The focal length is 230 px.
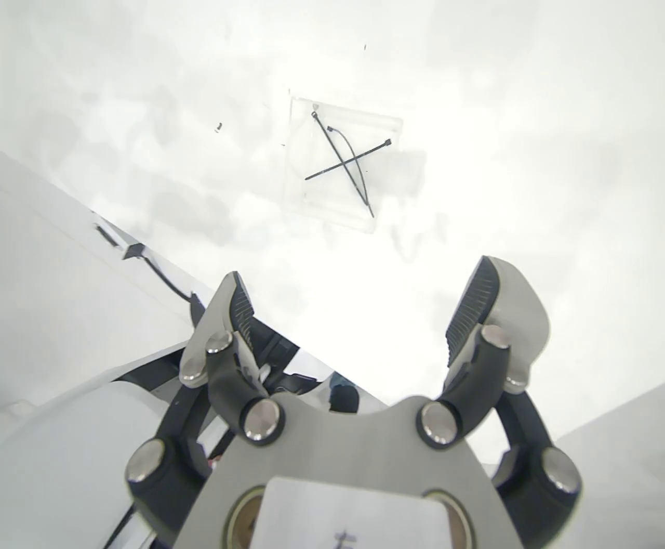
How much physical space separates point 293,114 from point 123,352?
7.891ft

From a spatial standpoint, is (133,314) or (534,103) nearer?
(534,103)

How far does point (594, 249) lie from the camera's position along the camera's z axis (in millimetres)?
198

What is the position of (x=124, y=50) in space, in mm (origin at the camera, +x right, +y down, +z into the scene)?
(-241, -218, 243)

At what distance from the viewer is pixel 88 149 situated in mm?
303

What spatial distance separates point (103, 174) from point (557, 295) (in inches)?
21.94

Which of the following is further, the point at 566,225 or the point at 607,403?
the point at 607,403

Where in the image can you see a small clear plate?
[311,201]

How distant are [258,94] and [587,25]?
0.850 feet

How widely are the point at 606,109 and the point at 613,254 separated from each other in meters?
0.114

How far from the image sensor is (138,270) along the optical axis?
4.545 feet

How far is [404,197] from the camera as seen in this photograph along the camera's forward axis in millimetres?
224

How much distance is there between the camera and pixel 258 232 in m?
0.283

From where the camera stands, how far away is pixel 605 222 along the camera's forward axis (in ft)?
0.621

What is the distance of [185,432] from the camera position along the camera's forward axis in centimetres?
6.9

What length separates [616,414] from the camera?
0.244 meters

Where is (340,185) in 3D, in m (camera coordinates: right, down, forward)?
(-0.013, -0.073, 0.235)

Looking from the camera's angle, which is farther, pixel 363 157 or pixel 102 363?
pixel 102 363
